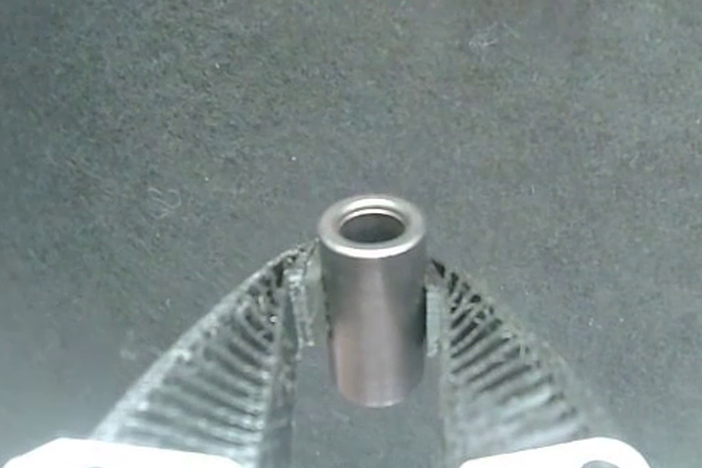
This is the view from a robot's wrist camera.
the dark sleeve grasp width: 1.9 centimetres
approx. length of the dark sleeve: 4.2 centimetres
